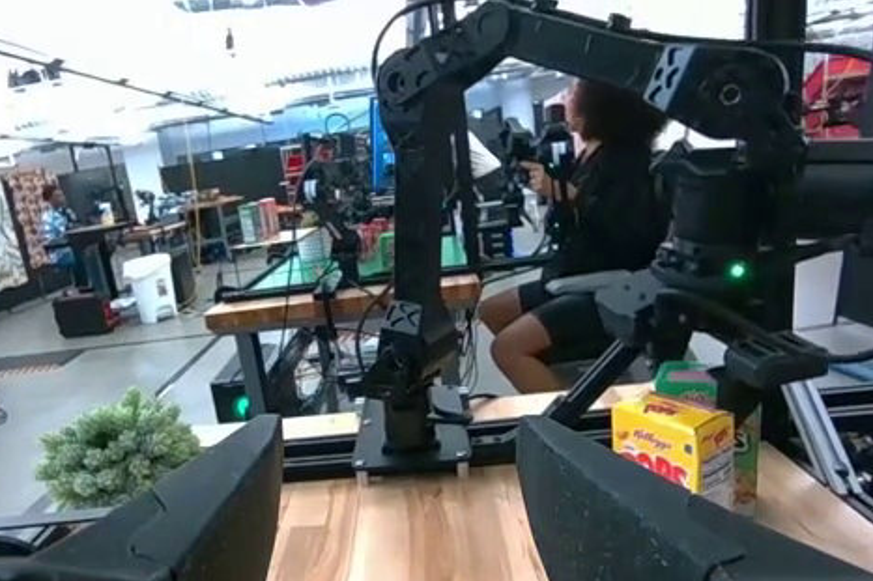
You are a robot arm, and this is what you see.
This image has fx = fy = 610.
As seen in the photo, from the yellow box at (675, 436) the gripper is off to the left.
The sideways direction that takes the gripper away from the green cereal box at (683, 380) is left.
